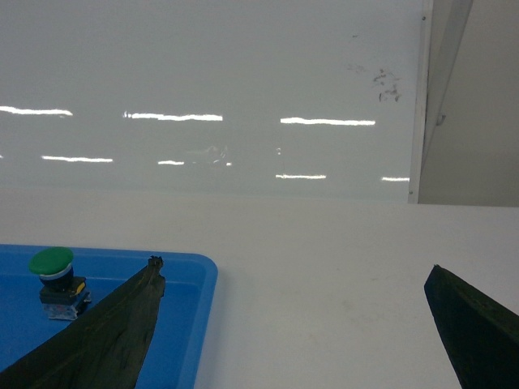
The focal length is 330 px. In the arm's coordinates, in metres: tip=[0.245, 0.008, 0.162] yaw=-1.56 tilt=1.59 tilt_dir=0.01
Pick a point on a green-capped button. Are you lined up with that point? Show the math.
Green-capped button: at (53, 259)
Going straight down, the gripper lands: below the picture
Error right in the picture ~ -0.219 m
Error up in the picture ~ 0.172 m
Picture right, in the arm's axes = (cos(yaw), sin(yaw)) = (cos(-1.56), sin(-1.56)) = (0.011, -1.000)
Picture up, in the arm's axes = (-sin(yaw), cos(yaw)) = (1.000, 0.011)
Move = error right * picture right + error up * picture up = -0.219 * (0.011, -1.000) + 0.172 * (1.000, 0.011) = (0.170, 0.221) m
Target = tip + move = (0.245, 0.008) + (0.170, 0.221) = (0.415, 0.229) m
Distance to move = sqrt(0.170**2 + 0.221**2) = 0.279 m
Lined up (within 0.02 m)? 0.279 >= 0.02, so no
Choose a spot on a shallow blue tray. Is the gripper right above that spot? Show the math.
Shallow blue tray: at (170, 366)
Going straight down, the gripper lands: below the picture
Error right in the picture ~ -0.097 m
Error up in the picture ~ 0.118 m
Picture right, in the arm's axes = (cos(yaw), sin(yaw)) = (cos(-1.56), sin(-1.56)) = (0.011, -1.000)
Picture up, in the arm's axes = (-sin(yaw), cos(yaw)) = (1.000, 0.011)
Move = error right * picture right + error up * picture up = -0.097 * (0.011, -1.000) + 0.118 * (1.000, 0.011) = (0.117, 0.098) m
Target = tip + move = (0.245, 0.008) + (0.117, 0.098) = (0.362, 0.106) m
Distance to move = sqrt(0.117**2 + 0.098**2) = 0.153 m
Lined up (within 0.02 m)? 0.153 >= 0.02, so no
